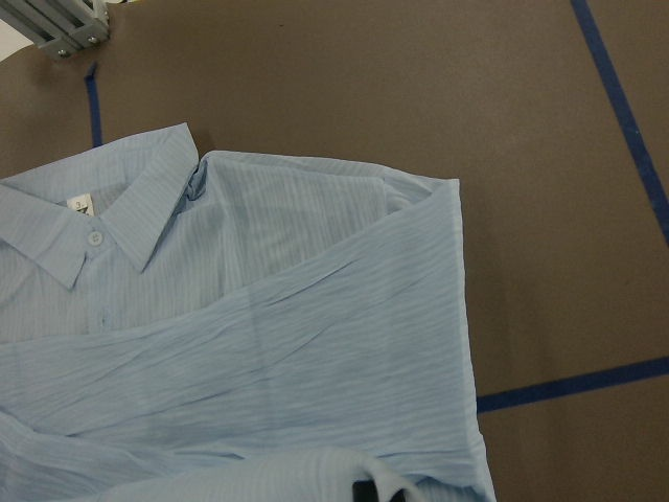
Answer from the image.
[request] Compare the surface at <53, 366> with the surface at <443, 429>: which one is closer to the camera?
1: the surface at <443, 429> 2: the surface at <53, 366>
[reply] 1
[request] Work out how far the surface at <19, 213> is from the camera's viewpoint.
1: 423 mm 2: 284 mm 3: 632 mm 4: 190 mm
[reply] 1
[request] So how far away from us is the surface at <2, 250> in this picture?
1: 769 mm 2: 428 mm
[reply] 2
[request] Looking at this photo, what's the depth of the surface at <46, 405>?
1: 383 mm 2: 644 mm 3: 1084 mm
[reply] 1
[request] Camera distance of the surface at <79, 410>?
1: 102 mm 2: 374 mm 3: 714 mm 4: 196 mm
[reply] 2
